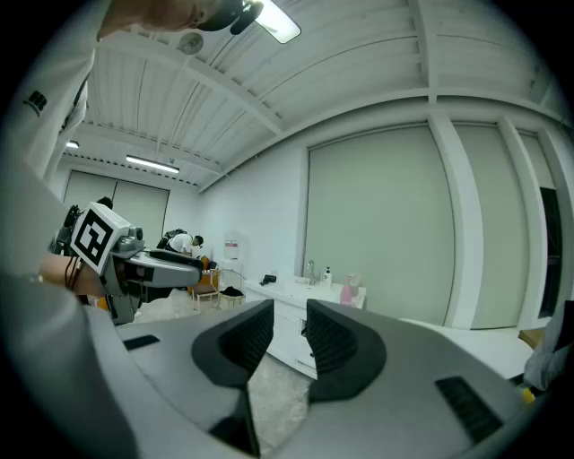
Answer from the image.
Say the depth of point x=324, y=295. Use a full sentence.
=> The distance between the camera and point x=324, y=295 comes out to 3.9 ft.
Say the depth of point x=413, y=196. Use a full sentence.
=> The distance between the camera and point x=413, y=196 comes out to 3.4 ft.
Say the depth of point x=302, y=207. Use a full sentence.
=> The distance between the camera and point x=302, y=207 comes out to 5.5 ft.
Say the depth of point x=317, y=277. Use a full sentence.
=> The distance between the camera and point x=317, y=277 comes out to 4.4 ft.
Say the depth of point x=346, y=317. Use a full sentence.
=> The distance between the camera and point x=346, y=317 comes out to 0.2 ft.
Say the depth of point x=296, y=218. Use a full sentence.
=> The distance between the camera and point x=296, y=218 comes out to 5.3 ft.
